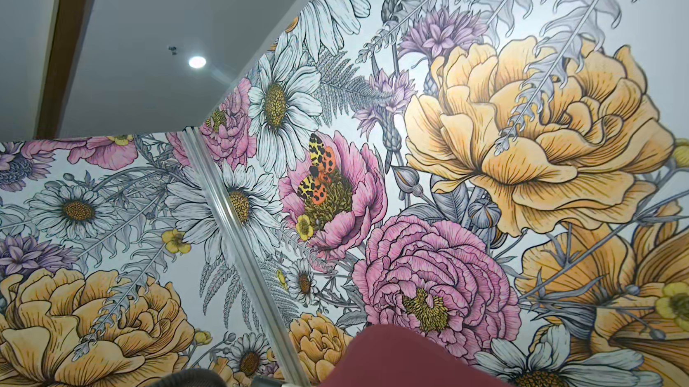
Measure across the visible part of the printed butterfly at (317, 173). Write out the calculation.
Physical size ≈ 13.1 cm
Endpoints: (311, 200), (325, 145)
Size in pixels = √((325 - 311)² + (200 - 145)²) = 57 px
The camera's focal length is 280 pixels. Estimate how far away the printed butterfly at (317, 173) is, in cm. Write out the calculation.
Depth = focal length · physical size / size in pixels = 280 · 13.1 / 57 = 64.4 cm
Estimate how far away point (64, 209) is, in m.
0.573
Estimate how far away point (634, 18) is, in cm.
33.3
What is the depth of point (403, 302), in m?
0.595
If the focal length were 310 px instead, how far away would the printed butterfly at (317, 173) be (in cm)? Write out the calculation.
Depth = focal length · physical size / size in pixels = 310 · 13.1 / 57 = 71.2 cm
